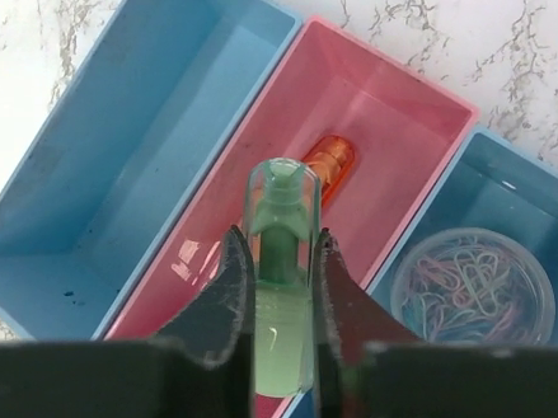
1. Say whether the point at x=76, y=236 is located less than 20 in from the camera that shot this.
yes
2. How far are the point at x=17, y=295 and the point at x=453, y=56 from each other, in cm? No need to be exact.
23 cm
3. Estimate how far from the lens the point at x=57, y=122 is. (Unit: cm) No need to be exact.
21 cm
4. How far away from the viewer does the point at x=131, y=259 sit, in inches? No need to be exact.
11 in
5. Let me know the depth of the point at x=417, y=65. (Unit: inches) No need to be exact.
10 in
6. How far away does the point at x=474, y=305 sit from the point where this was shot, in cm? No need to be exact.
20 cm
